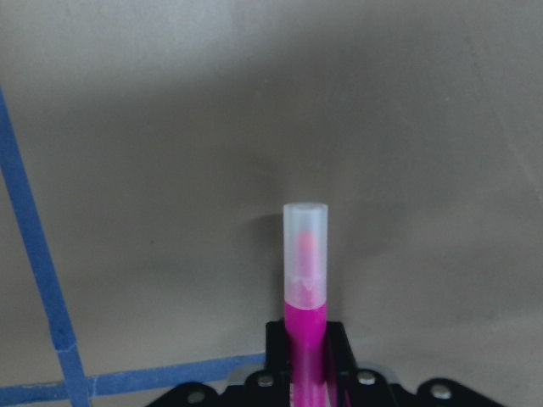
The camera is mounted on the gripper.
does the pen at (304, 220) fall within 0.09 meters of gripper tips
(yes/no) Yes
